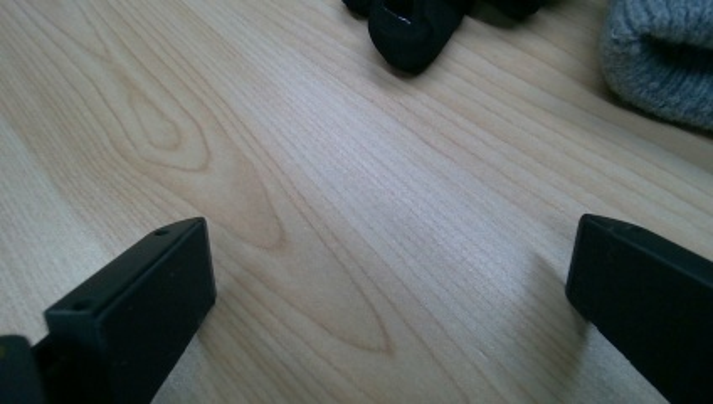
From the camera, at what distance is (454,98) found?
128 mm

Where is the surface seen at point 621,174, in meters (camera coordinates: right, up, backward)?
(0.083, 0.009, -0.114)

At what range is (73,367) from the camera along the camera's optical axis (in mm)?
52

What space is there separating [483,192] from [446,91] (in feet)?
0.134

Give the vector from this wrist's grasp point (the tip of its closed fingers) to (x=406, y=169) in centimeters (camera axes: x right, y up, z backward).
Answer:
(0.7, 1.7, -0.2)

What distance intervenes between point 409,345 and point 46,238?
0.349 feet

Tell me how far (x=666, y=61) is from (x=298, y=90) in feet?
0.381

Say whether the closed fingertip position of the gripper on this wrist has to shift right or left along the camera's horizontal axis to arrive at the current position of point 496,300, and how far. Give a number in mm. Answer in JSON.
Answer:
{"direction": "right", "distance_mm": 29}

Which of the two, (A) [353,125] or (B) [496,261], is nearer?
(B) [496,261]

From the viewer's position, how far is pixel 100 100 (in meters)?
0.127

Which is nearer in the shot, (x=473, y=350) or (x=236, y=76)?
(x=473, y=350)

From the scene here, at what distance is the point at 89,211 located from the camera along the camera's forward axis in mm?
108

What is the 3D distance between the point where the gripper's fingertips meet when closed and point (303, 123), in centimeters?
4.3

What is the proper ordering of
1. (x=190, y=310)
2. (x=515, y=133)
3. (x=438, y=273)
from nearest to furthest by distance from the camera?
(x=190, y=310), (x=438, y=273), (x=515, y=133)

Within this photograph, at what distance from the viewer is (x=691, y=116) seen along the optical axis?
11.6 cm

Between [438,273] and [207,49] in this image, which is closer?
[438,273]

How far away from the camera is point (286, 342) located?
91 mm

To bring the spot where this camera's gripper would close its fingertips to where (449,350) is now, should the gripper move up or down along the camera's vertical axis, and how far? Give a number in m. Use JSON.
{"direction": "down", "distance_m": 0.031}

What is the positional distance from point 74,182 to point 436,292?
0.114 m

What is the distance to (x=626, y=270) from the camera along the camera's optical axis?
68mm

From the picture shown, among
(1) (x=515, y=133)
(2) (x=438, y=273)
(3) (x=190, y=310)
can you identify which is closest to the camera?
(3) (x=190, y=310)

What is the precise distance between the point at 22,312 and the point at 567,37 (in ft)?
0.650

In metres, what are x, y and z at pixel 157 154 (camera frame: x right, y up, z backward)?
(-0.064, 0.015, -0.117)

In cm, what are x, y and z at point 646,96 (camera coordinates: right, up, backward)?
(9.3, 3.4, -11.6)

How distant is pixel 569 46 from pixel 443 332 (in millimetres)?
120

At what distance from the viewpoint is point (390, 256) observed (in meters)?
0.102

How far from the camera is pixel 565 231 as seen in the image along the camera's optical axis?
105 mm
